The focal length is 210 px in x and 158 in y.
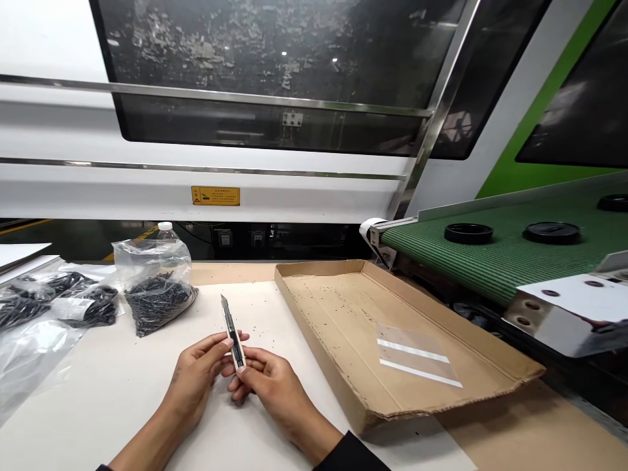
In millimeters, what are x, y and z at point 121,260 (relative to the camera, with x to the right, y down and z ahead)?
(-403, 71, 359)

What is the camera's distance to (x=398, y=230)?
0.598 metres

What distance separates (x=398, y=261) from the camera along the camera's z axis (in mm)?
727

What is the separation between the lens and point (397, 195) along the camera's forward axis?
0.766 metres

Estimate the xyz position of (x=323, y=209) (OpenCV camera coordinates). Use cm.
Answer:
(2.7, -12.0, 73.7)

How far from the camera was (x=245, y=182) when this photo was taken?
1.967 feet

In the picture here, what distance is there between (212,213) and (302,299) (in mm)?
448

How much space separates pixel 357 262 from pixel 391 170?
0.401 metres

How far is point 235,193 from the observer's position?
0.618 metres

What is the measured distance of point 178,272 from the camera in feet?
1.385

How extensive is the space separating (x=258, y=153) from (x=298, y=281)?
1.950 ft

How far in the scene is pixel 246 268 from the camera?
0.664 metres

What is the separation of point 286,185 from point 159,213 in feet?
1.407

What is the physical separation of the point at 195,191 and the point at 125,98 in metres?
0.322

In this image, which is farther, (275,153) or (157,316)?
(275,153)

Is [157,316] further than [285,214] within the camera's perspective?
No

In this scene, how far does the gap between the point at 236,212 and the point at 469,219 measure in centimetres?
63.9

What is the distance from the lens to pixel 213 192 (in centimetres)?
60.0

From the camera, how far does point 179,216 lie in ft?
1.988

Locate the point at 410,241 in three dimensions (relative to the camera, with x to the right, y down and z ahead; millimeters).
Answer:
(217, 17, 543)
